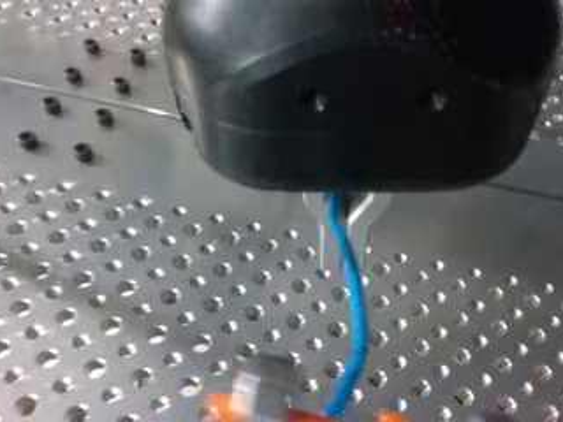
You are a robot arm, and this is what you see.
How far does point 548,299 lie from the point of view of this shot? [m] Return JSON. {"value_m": 0.275}
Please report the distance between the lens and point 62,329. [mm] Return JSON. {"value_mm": 233}
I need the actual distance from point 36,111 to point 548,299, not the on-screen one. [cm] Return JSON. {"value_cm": 30.1}
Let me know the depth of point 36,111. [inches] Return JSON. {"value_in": 12.4}
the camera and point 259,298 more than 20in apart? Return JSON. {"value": false}
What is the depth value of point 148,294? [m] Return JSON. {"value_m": 0.248}
